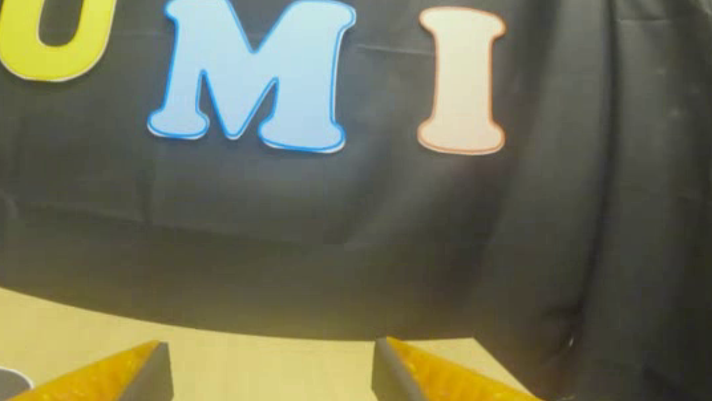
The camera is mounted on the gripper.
Please report the distance between the lens and the surface at (198, 179). Tell me briefly.
28 in.
Please report the distance between the lens and the surface at (344, 77). Tell me briefly.
29 in.
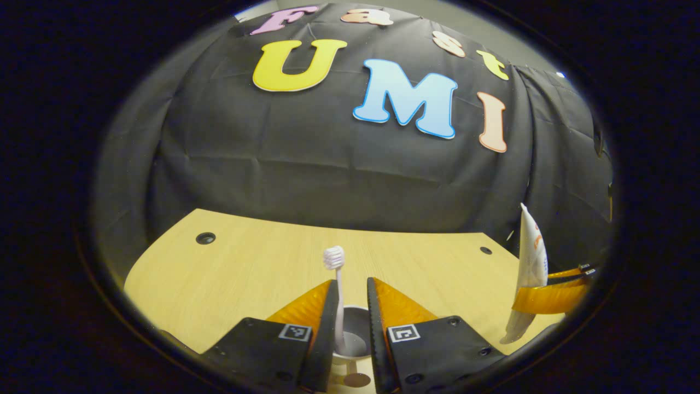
Please report the distance between the lens and the toothbrush at pixel (334, 258). Tell me briefly.
6 in.
Please report the distance between the lens and the surface at (255, 210). Tell me briefly.
22 in.
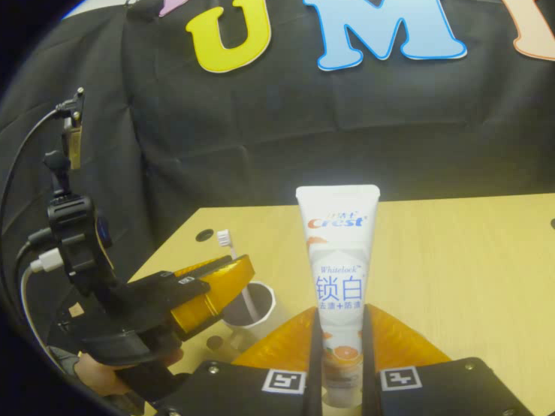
Please report the distance between the lens and the bench at pixel (496, 281). Tell me briefly.
9 in.
Please report the distance between the lens and the surface at (517, 97). Tell me briefly.
11 in.
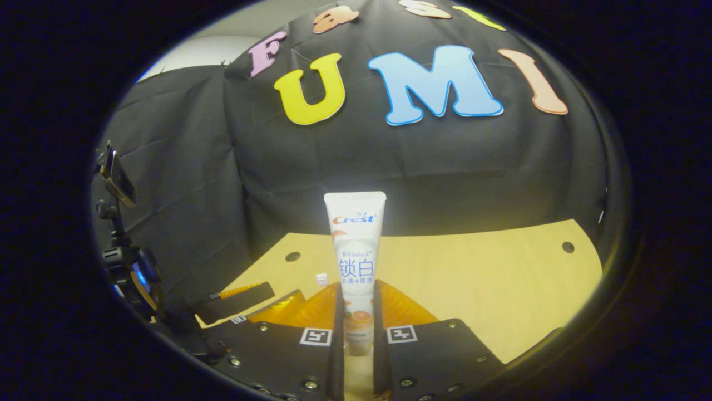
Please report the distance between the lens and the toothpaste tube at pixel (356, 250). Tell me briefly.
5 in.
Please report the distance between the lens and the surface at (222, 257). Tell me briefly.
28 in.
